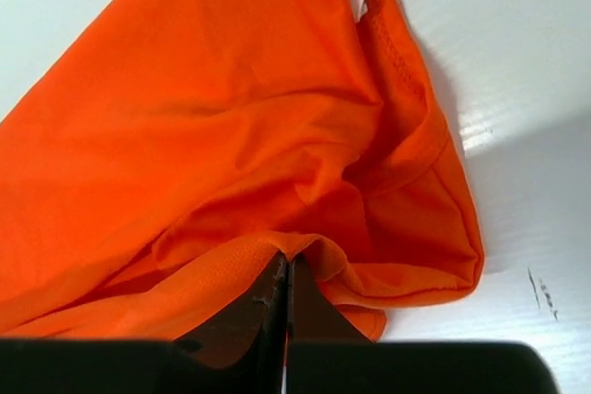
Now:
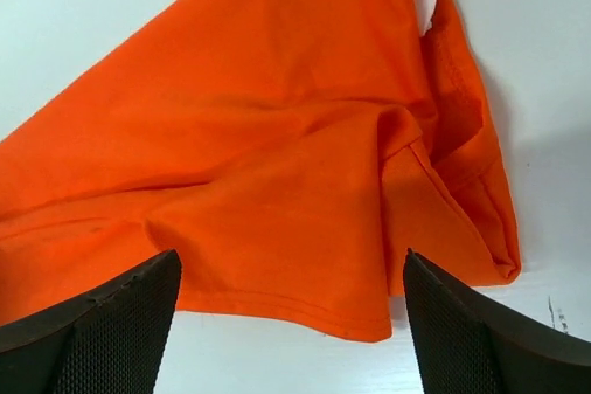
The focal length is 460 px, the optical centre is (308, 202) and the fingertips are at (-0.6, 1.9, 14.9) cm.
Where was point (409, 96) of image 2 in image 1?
[351, 85]
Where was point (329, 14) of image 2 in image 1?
[261, 7]
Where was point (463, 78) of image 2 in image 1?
[405, 63]
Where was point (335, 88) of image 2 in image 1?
[278, 82]
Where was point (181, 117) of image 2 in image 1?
[130, 129]
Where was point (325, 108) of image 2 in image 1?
[269, 106]
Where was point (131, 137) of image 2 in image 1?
[85, 153]
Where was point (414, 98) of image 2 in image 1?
[356, 87]
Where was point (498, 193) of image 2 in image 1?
[452, 182]
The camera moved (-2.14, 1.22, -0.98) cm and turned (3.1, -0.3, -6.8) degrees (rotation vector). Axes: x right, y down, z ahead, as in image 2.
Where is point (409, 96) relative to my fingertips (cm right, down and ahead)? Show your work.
Match in image 1: (351, 85)
Lens distortion: small
Corrected for the turn = (351, 85) rotated by (-3.1, 0.3, 6.8) degrees = (365, 117)
Disparity in x = 365 − 409 = -44 px
Pixels from centre = 365 − 308 = 57 px
Depth = (focal length × move right − pixels from centre × move ahead) ÷ disparity = (460 × (-2.14) − 57 × (-0.98)) ÷ (-44) = (-984.4 − (-55.86)) ÷ (-44) = -928.54 ÷ (-44) = 21.1 cm
Right of the camera = (x − centre x) × depth ÷ focal length = (409 − 308) × 21.1 ÷ 460 = 4.6 cm
Down from the camera = (y − centre y) × depth ÷ focal length = (96 − 202) × 21.1 ÷ 460 = -4.9 cm
From the fingertips = (right, down, depth) − fingertips = (4.6, -4.9, 21.1) − (-0.6, 1.9, 14.9) = (5.2, -6.8, 6.2) cm
Would closing now pinch that exact spot? no
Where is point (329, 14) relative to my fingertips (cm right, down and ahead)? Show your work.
Match in image 1: (261, 7)
Lens distortion: small
Corrected for the turn = (261, 7) rotated by (-3.1, 0.3, 6.8) degrees = (286, 32)
Disparity in x = 286 − 329 = -43 px
Pixels from centre = 286 − 308 = -22 px
Depth = (focal length × move right − pixels from centre × move ahead) ÷ disparity = (460 × (-2.14) − (-22) × (-0.98)) ÷ (-43) = (-984.4 − 21.56) ÷ (-43) = -1005.96 ÷ (-43) = 23.4 cm
Right of the camera = (x − centre x) × depth ÷ focal length = (329 − 308) × 23.4 ÷ 460 = 1.1 cm
Down from the camera = (y − centre y) × depth ÷ focal length = (14 − 202) × 23.4 ÷ 460 = -9.6 cm
From the fingertips = (right, down, depth) − fingertips = (1.1, -9.6, 23.4) − (-0.6, 1.9, 14.9) = (1.7, -11.5, 8.5) cm
Would closing now pinch that exact spot? no
